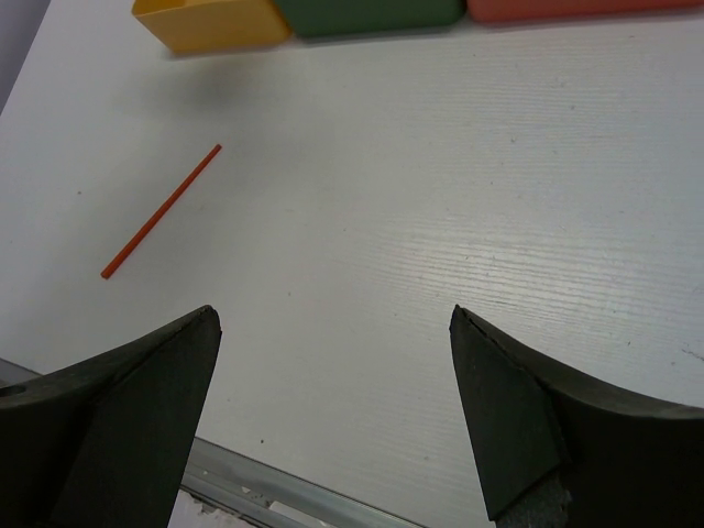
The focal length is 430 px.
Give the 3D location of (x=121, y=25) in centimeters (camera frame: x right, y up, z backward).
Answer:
(-31.7, 33.7, -58.5)

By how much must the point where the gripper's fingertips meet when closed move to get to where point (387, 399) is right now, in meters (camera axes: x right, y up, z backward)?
(0.032, -0.077, -0.162)

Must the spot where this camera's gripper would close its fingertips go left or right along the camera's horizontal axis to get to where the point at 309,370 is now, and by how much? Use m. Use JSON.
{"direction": "left", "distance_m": 0.027}

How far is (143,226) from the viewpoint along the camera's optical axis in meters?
0.46

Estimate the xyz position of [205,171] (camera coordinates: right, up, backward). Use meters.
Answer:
(-0.153, 0.104, -0.447)

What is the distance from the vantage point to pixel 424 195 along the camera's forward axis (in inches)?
13.63

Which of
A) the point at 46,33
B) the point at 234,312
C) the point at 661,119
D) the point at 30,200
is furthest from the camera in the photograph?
the point at 46,33

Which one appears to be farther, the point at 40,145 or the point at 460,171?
the point at 40,145

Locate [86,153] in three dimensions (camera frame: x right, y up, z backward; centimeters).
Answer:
(-33.4, 14.7, -53.5)

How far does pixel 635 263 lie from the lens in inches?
10.89

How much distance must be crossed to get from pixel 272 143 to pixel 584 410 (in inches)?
15.86

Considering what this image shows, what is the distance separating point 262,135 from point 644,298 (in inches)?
13.89

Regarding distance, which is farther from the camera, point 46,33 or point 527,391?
point 46,33

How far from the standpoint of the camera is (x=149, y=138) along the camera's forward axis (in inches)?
19.54

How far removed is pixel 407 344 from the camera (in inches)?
12.49

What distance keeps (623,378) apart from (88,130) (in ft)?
2.06

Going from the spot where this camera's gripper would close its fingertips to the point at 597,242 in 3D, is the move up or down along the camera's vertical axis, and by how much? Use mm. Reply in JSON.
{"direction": "up", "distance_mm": 36}

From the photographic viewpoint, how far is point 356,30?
41.8cm

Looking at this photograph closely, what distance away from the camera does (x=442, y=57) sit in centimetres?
37.7

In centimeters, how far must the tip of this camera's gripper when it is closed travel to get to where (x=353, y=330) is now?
18.9

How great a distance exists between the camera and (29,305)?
496mm

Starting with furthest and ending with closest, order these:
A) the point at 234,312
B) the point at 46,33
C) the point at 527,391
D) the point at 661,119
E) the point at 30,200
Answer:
the point at 46,33
the point at 30,200
the point at 234,312
the point at 661,119
the point at 527,391

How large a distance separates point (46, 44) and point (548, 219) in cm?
76.2

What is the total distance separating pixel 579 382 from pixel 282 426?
0.29 meters

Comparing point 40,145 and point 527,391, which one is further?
point 40,145

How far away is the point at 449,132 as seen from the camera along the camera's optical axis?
35.4cm

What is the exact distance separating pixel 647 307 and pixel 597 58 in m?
0.19
